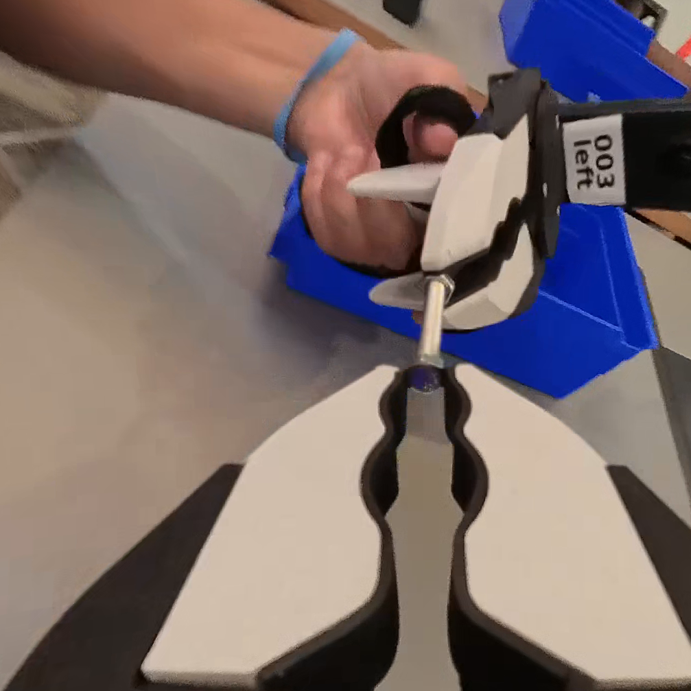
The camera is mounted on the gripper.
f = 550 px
- the bolt located at (431, 326) vs point (440, 613), which is further away
= point (440, 613)
- the nut located at (441, 285) vs point (331, 316), which is further away
= point (331, 316)
- point (510, 537) vs point (501, 24), which is further away
= point (501, 24)
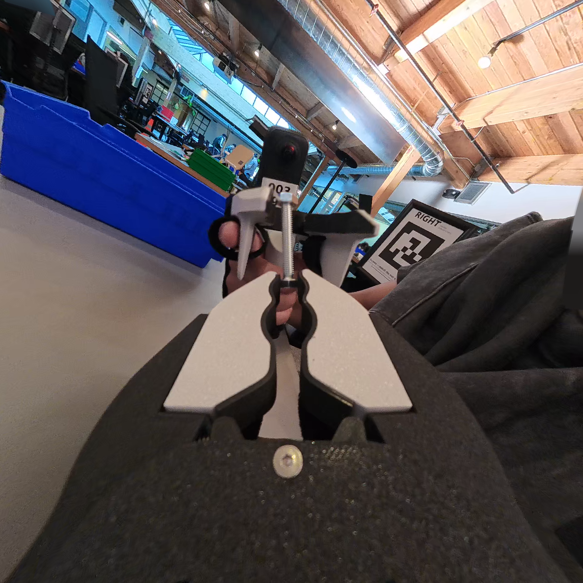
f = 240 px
- point (148, 191) vs the silver bolt located at (287, 240), which is further away
= point (148, 191)
- point (71, 216) vs the grey table located at (63, 315), which is further away
= point (71, 216)
- point (114, 13) vs the blue bin located at (94, 176), which is further away
= point (114, 13)
